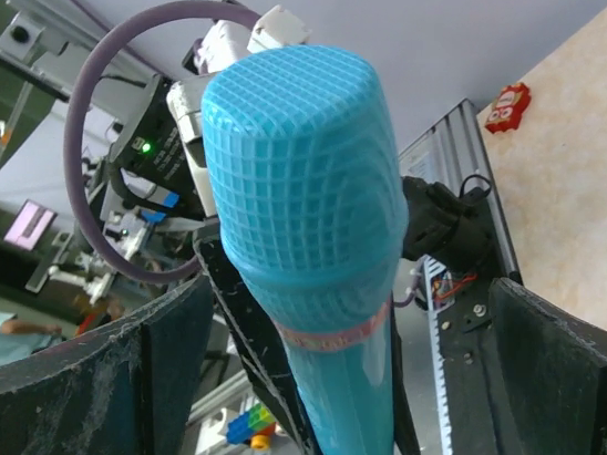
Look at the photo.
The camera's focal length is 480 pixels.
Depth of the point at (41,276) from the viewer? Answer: That's 345.1 centimeters.
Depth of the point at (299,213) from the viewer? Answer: That's 9.0 centimeters.
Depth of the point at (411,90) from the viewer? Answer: That's 75.9 centimeters.
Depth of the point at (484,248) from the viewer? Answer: That's 53.7 centimeters.
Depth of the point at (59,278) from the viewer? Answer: That's 335.1 centimeters.
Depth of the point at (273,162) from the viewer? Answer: That's 8.4 centimeters.
